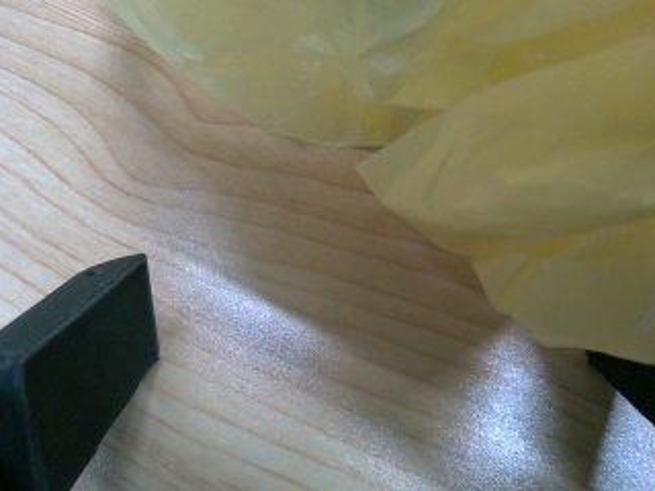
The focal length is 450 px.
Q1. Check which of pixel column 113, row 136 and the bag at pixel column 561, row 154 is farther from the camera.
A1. pixel column 113, row 136

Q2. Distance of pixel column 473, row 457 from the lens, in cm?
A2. 9.1 centimeters

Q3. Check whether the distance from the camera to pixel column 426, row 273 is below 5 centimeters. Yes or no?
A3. no

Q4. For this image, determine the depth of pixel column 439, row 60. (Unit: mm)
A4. 78 millimeters

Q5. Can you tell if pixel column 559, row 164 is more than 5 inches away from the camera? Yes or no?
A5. no

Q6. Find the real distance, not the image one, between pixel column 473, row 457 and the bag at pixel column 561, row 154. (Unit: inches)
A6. 2.5 inches

